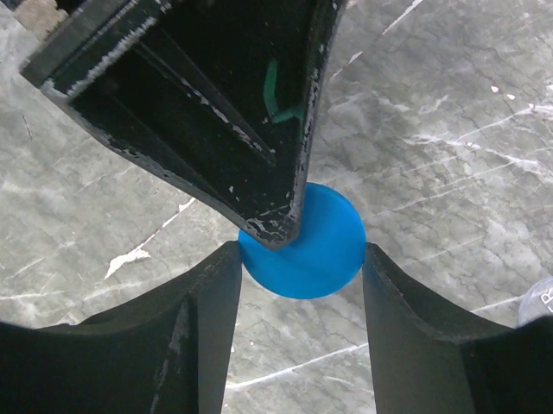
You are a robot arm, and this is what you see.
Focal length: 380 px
**I want to know how far the spot at (122, 33) is from the camera. Reply in plain English.**
I'd estimate 7.8 cm.

**Which is farther from the spot the photo was taken from, the spot at (429, 298) or the spot at (511, 348)? Reply in plain English.**
The farther one is the spot at (429, 298).

**Please determine how far apart the spot at (429, 298) and the spot at (434, 31) are. Reply in plain English.**
~18.7 cm

**So is the spot at (434, 31) further from the camera than 51 cm, would you say? (Y/N)**
N.

**Find the depth of the spot at (354, 170). Reply in plain English.**
The spot at (354, 170) sits about 22.4 cm away.

**What is the distance between the camera and the spot at (410, 121)? Reply in plain English.**
It's about 21.7 cm away.

**Is the spot at (491, 109) less than 50 cm out from the lens? (Y/N)**
Y.

